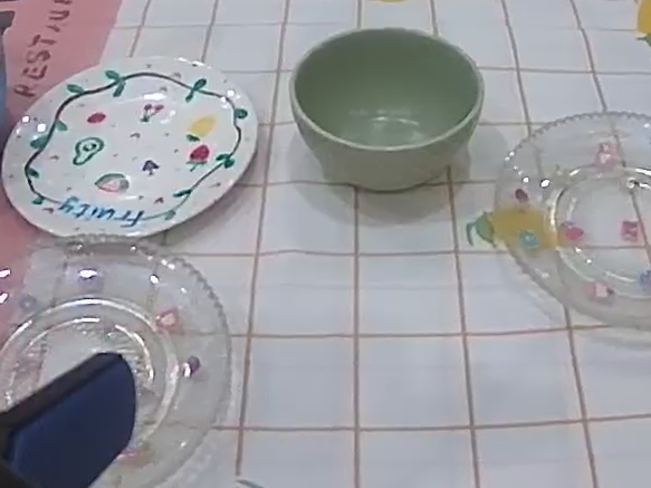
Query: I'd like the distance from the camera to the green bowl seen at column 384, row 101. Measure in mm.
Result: The depth is 468 mm.
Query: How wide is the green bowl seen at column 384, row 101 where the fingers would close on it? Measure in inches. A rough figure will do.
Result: 4 in
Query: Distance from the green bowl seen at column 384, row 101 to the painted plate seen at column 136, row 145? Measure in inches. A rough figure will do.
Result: I get 6 in.
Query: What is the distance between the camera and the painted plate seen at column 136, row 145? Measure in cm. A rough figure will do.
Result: 46 cm or so.
